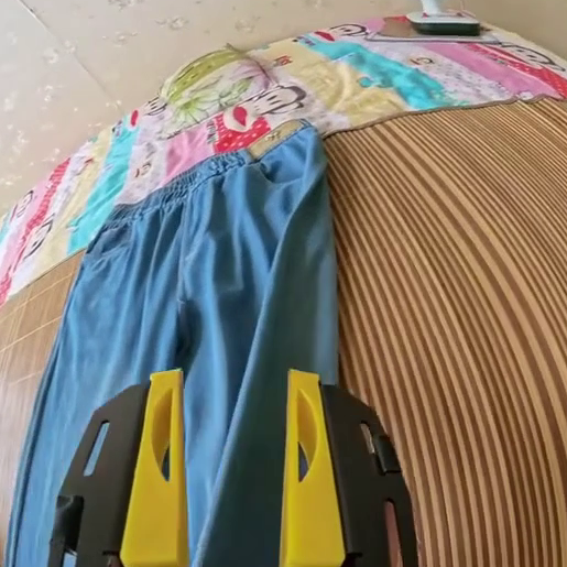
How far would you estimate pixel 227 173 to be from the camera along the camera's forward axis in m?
0.41

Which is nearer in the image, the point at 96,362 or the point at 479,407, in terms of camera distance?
the point at 479,407

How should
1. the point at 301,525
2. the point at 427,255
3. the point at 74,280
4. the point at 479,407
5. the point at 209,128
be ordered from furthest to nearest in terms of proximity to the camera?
the point at 209,128
the point at 74,280
the point at 427,255
the point at 479,407
the point at 301,525

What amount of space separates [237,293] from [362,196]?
0.18m

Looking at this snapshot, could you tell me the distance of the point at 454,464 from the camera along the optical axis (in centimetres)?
17.0

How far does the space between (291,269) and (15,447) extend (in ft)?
1.44

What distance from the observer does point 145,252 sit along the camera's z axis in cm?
39.6

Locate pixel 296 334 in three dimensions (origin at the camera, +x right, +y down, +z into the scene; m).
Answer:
(0.011, 0.039, 0.240)

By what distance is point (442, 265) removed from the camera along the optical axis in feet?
0.88

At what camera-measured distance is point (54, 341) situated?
1.195 feet

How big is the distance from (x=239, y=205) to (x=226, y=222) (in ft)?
0.08

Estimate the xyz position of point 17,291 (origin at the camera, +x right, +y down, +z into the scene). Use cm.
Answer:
(-59.7, -2.7, 54.4)

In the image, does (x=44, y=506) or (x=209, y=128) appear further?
(x=209, y=128)

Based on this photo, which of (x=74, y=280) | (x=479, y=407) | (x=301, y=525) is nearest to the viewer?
(x=301, y=525)

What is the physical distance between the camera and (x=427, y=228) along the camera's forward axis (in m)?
0.30

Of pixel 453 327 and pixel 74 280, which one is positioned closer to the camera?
pixel 453 327

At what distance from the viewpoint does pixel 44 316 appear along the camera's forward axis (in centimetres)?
42.9

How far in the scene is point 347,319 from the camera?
26.0 cm

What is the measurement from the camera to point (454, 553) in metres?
0.13

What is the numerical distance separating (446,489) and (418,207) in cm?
26.3

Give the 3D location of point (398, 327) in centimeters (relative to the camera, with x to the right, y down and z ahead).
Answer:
(9.3, 3.1, 24.4)

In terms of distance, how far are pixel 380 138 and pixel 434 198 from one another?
0.15m

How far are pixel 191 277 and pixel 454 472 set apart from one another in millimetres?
287
